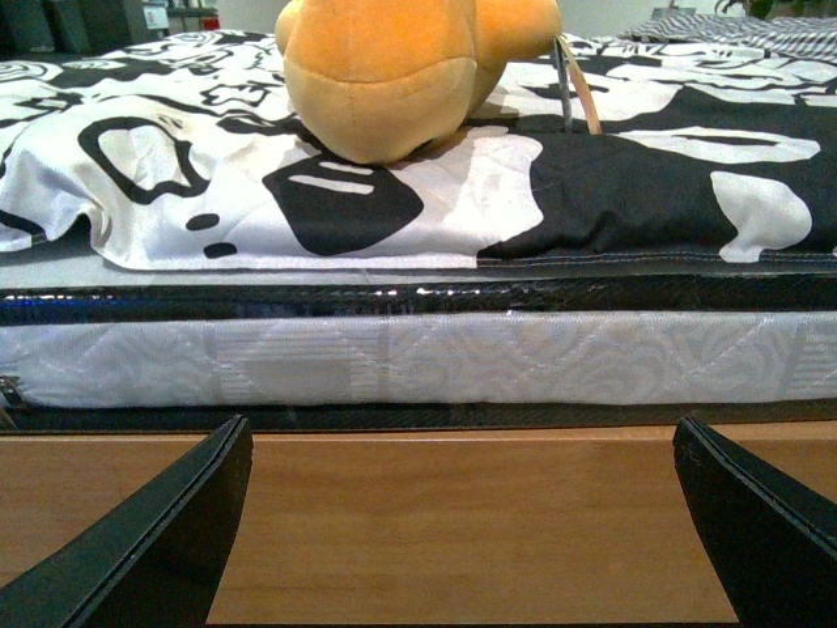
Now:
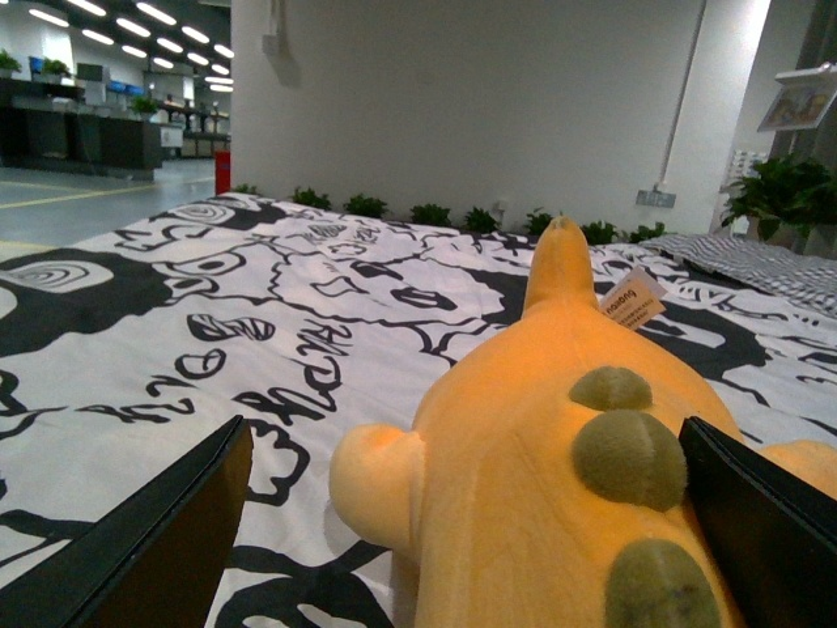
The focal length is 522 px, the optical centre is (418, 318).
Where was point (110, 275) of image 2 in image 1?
[126, 64]
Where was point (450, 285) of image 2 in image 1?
hidden
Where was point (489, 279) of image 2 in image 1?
hidden
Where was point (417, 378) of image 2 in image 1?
hidden
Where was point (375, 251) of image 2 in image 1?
hidden
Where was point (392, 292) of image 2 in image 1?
hidden
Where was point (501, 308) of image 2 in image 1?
hidden
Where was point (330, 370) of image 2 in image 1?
hidden
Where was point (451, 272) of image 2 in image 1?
hidden
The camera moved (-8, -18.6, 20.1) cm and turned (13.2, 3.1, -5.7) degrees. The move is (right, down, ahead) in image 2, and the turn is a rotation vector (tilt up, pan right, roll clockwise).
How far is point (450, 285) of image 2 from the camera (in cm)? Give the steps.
Match in image 1: hidden, so can't triangulate
Depth: about 74.9 cm
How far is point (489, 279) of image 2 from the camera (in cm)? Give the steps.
Match in image 1: hidden, so can't triangulate
Depth: about 80.7 cm
